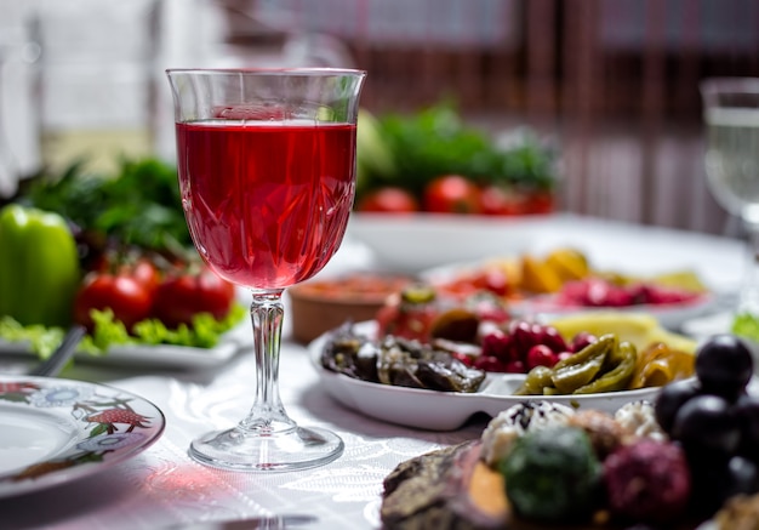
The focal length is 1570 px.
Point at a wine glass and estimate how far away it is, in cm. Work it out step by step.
Pixel: (268, 221)
Endpoints: (264, 72), (268, 468)
Size in the image = sqrt((268 - 264)^2 + (468 - 72)^2) = 396 px
True size ≈ 19.8 cm
Distance = focal length * true size / size in the image = 1570 * 19.8 / 396 = 78.5 cm
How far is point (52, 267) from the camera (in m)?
1.066
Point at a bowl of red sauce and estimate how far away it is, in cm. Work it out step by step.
Pixel: (340, 301)
Endpoints: (290, 318), (411, 278)
Size in the image = sqrt((411 - 290)^2 + (318 - 278)^2) = 127 px
True size ≈ 8.6 cm
Distance = focal length * true size / size in the image = 1570 * 8.6 / 127 = 106.3 cm
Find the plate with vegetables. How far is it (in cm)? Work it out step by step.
Pixel: (491, 387)
Endpoints: (320, 376), (691, 358)
Size in the image = sqrt((691 - 320)^2 + (376 - 358)^2) = 371 px
True size ≈ 19.7 cm
Distance = focal length * true size / size in the image = 1570 * 19.7 / 371 = 83.4 cm
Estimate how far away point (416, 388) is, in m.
0.820
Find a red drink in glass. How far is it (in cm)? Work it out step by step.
Pixel: (266, 197)
Endpoints: (180, 178), (349, 212)
Size in the image = sqrt((349 - 180)^2 + (212 - 178)^2) = 172 px
True size ≈ 8.7 cm
Distance = focal length * true size / size in the image = 1570 * 8.7 / 172 = 79.4 cm
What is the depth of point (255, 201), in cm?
77.7
